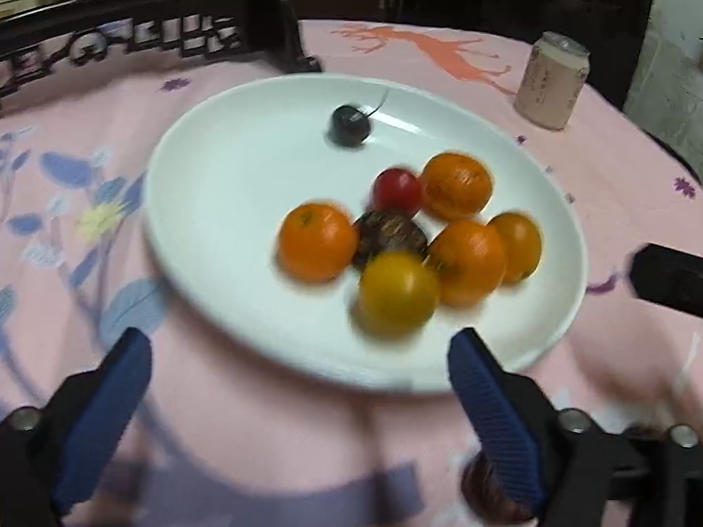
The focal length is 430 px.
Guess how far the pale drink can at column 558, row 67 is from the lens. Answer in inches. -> approx. 13.7 inches
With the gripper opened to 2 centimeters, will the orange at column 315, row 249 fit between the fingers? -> no
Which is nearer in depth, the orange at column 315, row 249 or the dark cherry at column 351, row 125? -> the orange
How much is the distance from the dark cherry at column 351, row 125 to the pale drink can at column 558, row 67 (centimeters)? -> approx. 23.8 centimeters
